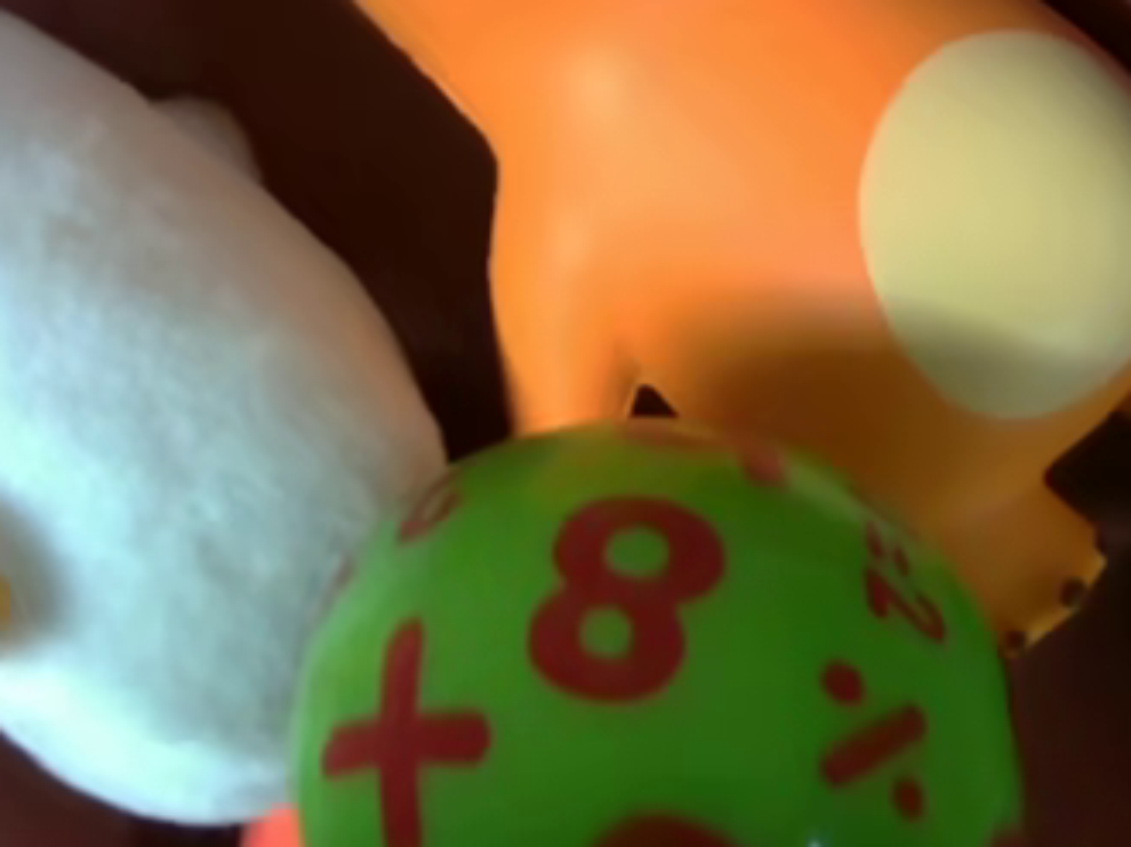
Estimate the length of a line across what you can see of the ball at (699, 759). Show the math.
Real size ≈ 5.1 cm
Opposite edges: (299, 759), (1012, 759)
Size in pixels = 1012 - 299 = 713 px
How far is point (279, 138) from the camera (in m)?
0.169
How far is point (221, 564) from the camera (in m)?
0.116
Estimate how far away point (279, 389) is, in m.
0.119
